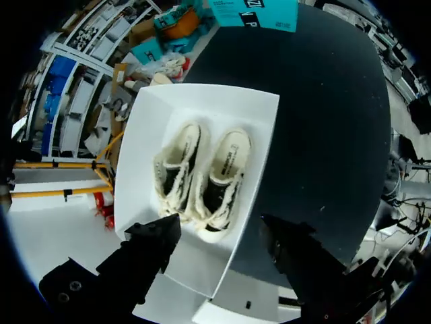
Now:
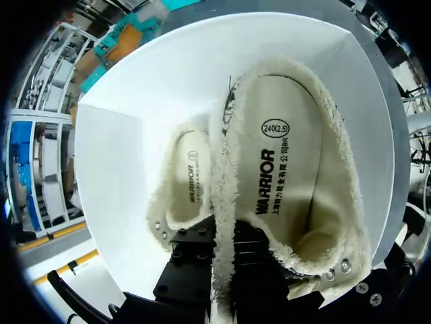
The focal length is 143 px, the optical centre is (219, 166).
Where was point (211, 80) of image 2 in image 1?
[211, 103]
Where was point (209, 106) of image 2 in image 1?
[211, 114]
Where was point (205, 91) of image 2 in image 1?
[209, 107]
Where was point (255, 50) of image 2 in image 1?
[229, 97]
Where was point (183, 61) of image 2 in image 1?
[197, 93]
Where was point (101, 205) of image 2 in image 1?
[133, 145]
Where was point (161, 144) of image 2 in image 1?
[179, 126]
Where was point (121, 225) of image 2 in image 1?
[137, 161]
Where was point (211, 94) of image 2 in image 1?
[213, 109]
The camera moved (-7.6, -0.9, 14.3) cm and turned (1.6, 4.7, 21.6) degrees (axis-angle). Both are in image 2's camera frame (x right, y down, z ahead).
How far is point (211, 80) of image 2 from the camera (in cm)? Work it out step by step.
Match in image 1: (211, 103)
Lens distortion: too large to triangulate
Estimated depth ≈ 14.2 cm
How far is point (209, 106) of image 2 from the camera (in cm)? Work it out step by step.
Match in image 1: (211, 114)
Lens distortion: small
Corrected for the turn = (211, 114) rotated by (-1.6, -4.7, -21.6) degrees = (182, 127)
Parallax in x = 182 - 209 = -27 px
Pixels from centre = 182 - 219 = -37 px
Depth = (focal length × move right - pixels from centre × move ahead) / parallax = (143 × (-7.6) - (-37) × 14.3) / (-27) = (-1086.8 - (-529.1)) / (-27) = -557.7 / (-27) = 20.7 cm
